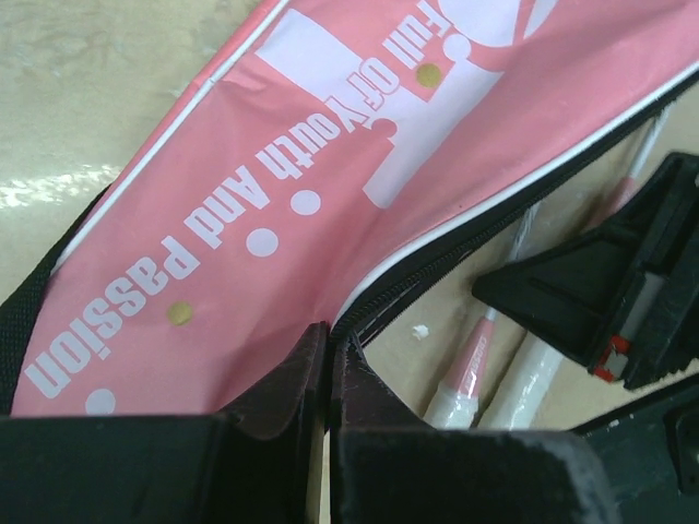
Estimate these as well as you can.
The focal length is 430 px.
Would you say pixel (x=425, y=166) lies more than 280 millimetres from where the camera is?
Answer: no
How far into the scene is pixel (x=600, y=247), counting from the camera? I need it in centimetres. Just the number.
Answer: 20.0
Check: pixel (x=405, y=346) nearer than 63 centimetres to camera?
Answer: yes
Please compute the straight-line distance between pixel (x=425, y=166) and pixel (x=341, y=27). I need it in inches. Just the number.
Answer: 3.2
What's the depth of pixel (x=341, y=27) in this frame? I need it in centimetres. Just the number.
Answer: 20.0
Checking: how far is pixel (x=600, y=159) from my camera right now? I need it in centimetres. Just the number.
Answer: 28.5
